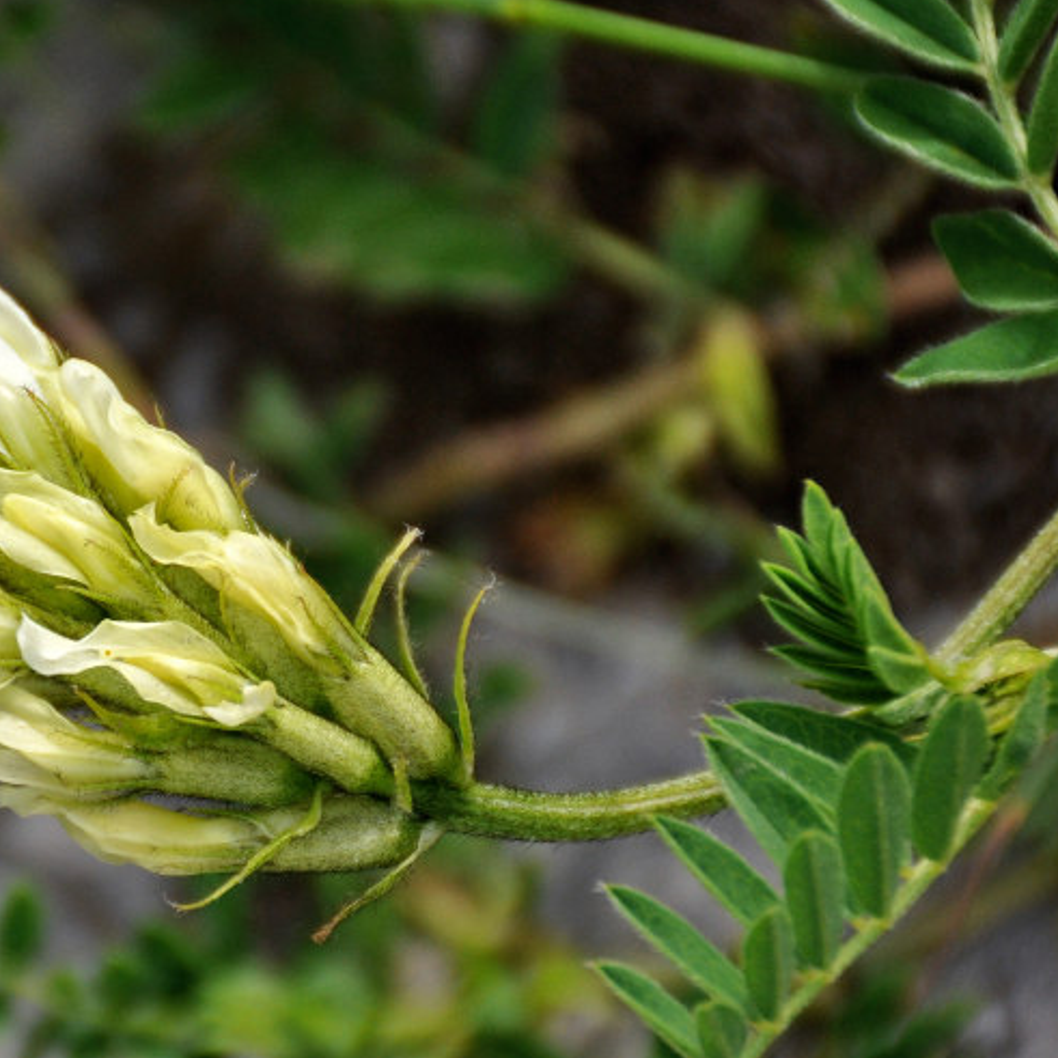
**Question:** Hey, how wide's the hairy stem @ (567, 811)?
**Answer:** about 0.2cm

